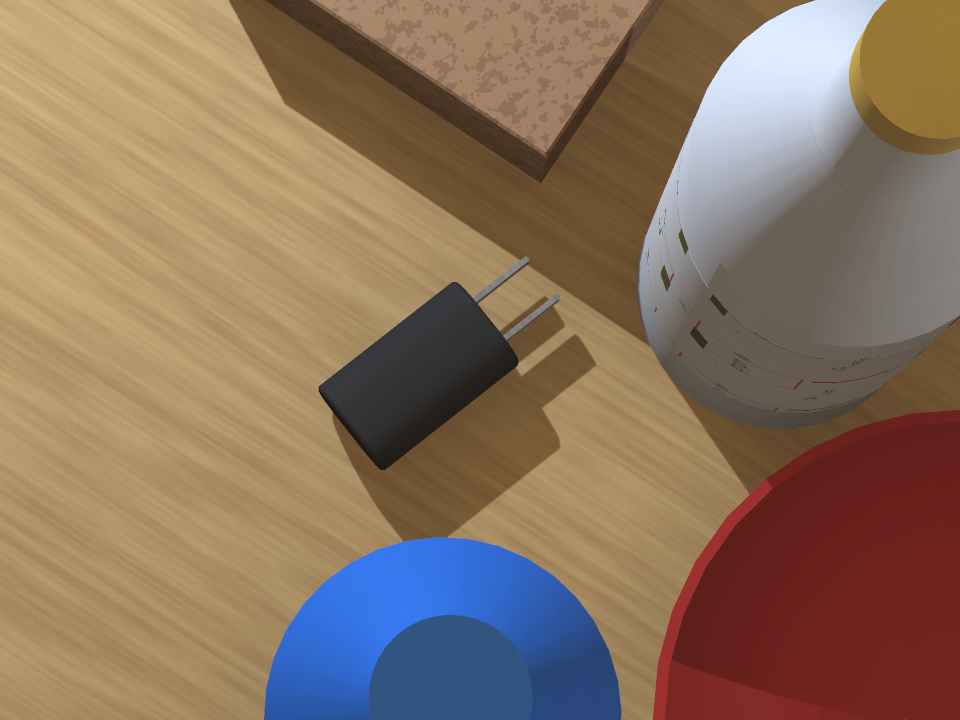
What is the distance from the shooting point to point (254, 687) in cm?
100.1

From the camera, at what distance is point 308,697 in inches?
31.22

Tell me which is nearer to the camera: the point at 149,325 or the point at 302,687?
the point at 302,687

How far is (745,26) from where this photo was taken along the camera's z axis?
1025mm

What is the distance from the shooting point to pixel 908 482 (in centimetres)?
98.9

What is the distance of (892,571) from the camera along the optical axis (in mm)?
1003

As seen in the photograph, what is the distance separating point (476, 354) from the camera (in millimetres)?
991

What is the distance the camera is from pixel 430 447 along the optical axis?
3.311 feet

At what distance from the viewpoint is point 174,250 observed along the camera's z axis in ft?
3.33

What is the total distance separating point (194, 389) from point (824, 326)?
0.781 feet

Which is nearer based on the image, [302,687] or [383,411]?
[302,687]

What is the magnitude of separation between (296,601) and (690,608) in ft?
0.36

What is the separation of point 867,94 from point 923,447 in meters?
0.27

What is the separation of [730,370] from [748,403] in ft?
0.13

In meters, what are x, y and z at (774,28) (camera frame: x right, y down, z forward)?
(0.064, -0.072, 0.828)

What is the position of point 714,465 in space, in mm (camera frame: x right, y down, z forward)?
(62, 28, 1010)
